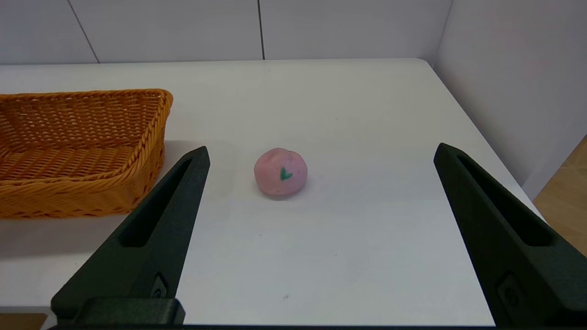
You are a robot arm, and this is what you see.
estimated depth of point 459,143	41.8 centimetres
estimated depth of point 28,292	26.8 centimetres
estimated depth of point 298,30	63.3 centimetres
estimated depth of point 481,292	25.4 centimetres
